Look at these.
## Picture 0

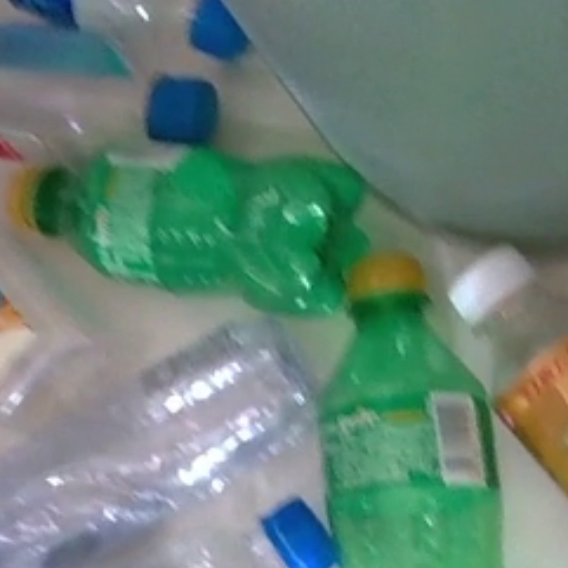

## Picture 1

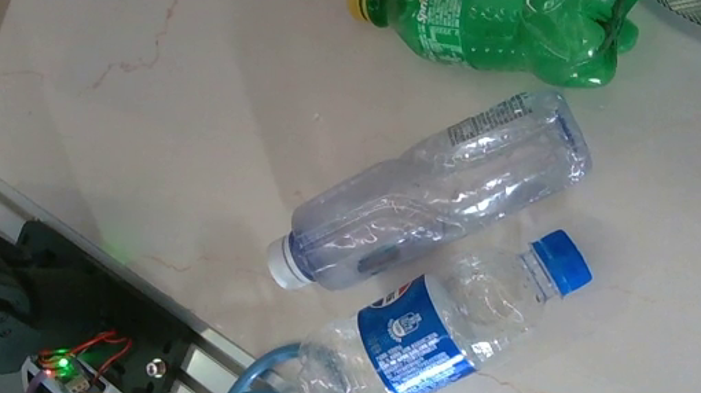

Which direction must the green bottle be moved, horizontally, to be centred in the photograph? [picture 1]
Left.
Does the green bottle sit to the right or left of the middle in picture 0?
Left.
